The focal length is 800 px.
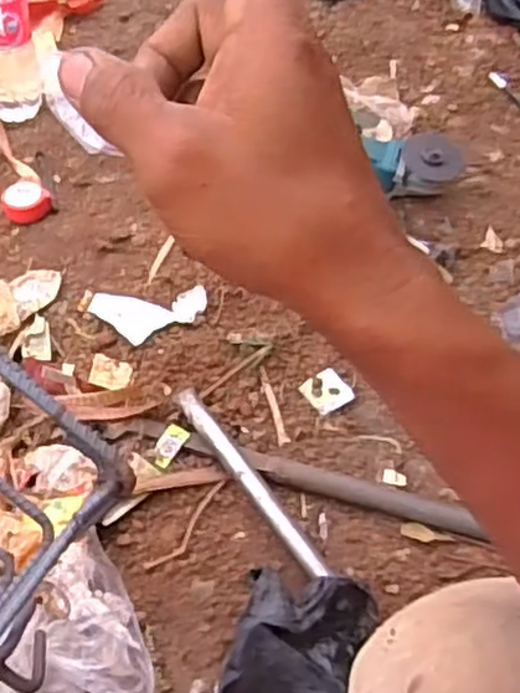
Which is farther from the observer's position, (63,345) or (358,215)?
(63,345)

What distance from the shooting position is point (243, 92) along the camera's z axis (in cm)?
23.5

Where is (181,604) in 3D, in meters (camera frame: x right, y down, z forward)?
(-0.078, 0.251, 0.771)

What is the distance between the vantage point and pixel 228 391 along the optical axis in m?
0.916

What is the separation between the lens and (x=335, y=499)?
86.4 cm

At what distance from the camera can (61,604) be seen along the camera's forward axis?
73.2 centimetres

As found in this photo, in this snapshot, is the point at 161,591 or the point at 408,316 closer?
the point at 408,316

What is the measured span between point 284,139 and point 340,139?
0.021 metres

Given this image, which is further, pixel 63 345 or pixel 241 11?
pixel 63 345

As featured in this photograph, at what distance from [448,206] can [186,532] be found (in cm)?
61.7

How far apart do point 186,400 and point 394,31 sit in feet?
2.882

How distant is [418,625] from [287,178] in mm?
202

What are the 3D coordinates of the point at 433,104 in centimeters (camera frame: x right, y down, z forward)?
(26.1, -37.3, 129.3)

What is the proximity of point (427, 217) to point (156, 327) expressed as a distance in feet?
1.398

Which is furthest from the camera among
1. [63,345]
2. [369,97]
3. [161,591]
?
[369,97]

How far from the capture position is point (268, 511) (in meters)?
0.803

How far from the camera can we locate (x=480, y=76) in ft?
4.451

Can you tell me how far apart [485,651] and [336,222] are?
173mm

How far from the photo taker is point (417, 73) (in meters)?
1.366

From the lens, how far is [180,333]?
37.98 inches

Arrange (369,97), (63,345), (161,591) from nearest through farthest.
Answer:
(161,591)
(63,345)
(369,97)

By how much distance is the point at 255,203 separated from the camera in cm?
23.6

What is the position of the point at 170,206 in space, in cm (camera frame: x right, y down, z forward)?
(-2.7, -4.1, 23.6)
